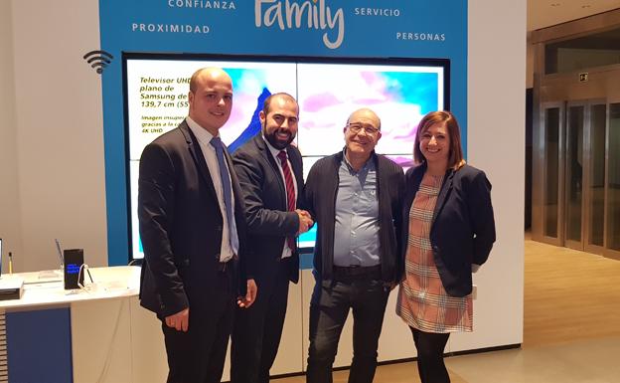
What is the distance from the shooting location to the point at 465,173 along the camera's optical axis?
263 centimetres

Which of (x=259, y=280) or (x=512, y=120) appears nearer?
(x=259, y=280)

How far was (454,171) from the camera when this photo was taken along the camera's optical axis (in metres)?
2.67

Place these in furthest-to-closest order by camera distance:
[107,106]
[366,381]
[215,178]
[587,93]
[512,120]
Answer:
[587,93] → [512,120] → [107,106] → [366,381] → [215,178]

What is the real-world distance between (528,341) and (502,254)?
0.84 m

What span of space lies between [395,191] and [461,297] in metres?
0.57

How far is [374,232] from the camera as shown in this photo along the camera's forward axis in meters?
2.74

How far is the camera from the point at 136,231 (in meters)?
3.52

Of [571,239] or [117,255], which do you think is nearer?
[117,255]

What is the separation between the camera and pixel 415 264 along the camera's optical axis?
8.94 feet

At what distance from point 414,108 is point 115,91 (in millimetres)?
1924

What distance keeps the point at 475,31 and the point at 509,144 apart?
837mm

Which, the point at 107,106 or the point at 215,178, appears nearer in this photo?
the point at 215,178

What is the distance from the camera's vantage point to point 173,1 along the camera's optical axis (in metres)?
3.46

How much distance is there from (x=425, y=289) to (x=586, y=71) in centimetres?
699

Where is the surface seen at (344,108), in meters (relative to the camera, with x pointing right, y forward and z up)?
(0.22, 3.86, 0.54)

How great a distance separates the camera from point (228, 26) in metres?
3.57

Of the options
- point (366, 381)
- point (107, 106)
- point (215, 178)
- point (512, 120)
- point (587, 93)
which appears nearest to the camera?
point (215, 178)

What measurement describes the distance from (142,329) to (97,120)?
126 cm

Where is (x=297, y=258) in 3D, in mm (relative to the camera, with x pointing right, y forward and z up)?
(-61, 2877, -326)

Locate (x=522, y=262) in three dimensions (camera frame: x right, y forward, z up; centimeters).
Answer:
(156, 432, -52)

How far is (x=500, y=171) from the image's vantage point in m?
4.22

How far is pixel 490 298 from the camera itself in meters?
4.28
